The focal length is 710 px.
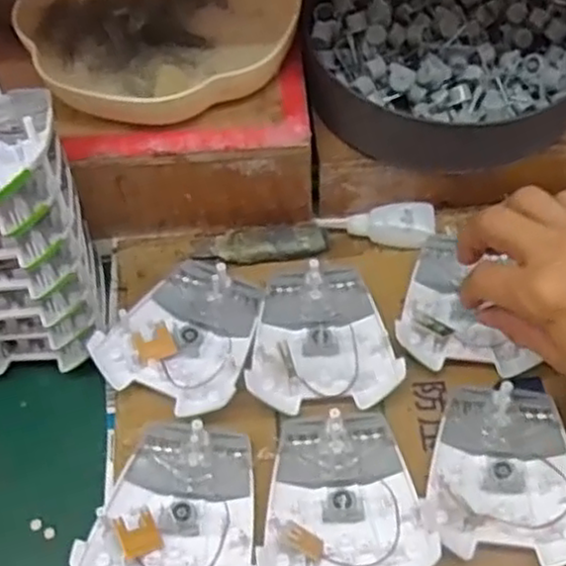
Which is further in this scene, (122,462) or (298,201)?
(298,201)

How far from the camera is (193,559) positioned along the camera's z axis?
41.5cm

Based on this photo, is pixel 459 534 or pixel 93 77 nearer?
pixel 459 534

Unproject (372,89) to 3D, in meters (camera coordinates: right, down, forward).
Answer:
(0.063, -0.136, 0.505)

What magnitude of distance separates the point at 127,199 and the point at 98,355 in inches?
4.96

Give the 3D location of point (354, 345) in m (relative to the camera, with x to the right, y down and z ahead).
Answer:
(0.050, 0.044, 0.491)

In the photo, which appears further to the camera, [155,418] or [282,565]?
[155,418]

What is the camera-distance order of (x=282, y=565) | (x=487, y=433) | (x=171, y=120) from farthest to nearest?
(x=171, y=120), (x=487, y=433), (x=282, y=565)

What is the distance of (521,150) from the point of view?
530 mm

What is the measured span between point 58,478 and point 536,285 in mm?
323

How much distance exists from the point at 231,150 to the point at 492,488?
28.3cm

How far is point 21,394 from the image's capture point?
0.501 meters

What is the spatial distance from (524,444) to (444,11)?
1.061 feet

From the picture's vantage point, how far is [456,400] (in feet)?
1.522

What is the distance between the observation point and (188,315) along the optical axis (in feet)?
1.665

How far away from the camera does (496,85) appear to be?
1.678 feet

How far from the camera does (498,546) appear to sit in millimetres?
408

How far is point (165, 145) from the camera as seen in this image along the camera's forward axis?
1.635 feet

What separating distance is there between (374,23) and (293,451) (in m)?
0.311

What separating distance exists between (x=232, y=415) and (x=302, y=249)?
14.3cm

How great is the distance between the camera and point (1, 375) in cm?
50.1

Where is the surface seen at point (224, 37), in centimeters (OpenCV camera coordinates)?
(-4.6, -19.3, 56.7)

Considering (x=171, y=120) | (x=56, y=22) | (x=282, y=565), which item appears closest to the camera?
(x=282, y=565)
